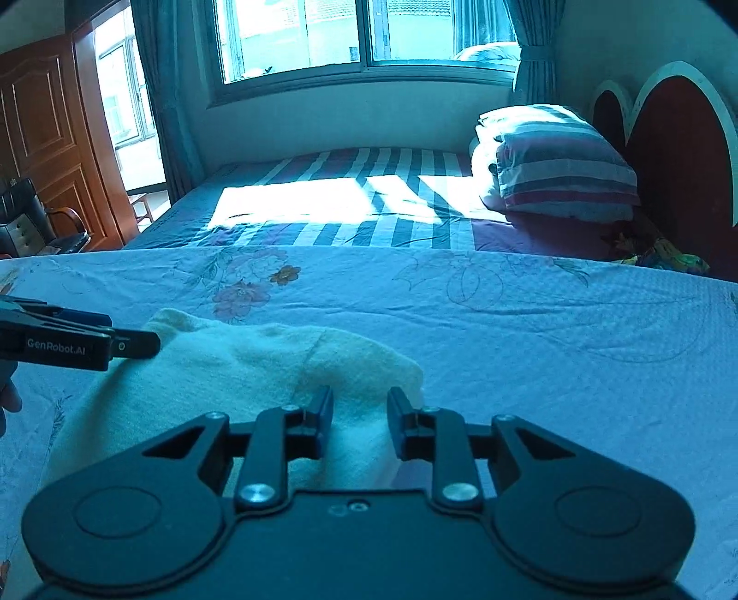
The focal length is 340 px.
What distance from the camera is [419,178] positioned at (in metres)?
1.223

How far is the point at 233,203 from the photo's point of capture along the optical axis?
118.2 cm

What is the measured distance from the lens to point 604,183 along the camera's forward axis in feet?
2.565

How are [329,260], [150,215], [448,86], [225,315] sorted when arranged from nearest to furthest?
1. [225,315]
2. [329,260]
3. [448,86]
4. [150,215]

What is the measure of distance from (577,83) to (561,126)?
0.623 meters

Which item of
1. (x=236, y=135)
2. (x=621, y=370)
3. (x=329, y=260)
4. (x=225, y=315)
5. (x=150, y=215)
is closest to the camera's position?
(x=621, y=370)

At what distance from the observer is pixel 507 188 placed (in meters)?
0.903

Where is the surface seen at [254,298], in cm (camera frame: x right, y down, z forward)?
(-9.8, -1.5, 30.2)

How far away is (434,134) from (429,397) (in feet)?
5.253

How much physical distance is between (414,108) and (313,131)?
1.690 feet

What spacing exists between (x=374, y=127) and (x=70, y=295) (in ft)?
5.031

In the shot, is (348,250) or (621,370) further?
(348,250)

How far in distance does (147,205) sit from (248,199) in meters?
2.086

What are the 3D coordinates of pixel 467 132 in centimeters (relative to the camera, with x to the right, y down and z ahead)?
(50.7, -87.8, 143.7)

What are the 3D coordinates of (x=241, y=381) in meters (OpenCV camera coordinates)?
(-0.063, 0.035, 0.168)

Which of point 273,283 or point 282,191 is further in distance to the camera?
point 282,191

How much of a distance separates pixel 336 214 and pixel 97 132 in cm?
224.3

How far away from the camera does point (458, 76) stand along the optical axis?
1.301m

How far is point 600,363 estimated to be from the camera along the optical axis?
0.210 metres

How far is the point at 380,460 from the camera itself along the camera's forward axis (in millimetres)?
134

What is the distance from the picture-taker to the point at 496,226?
0.904 meters

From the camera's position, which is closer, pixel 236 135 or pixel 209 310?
pixel 209 310

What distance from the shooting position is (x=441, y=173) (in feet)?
4.146
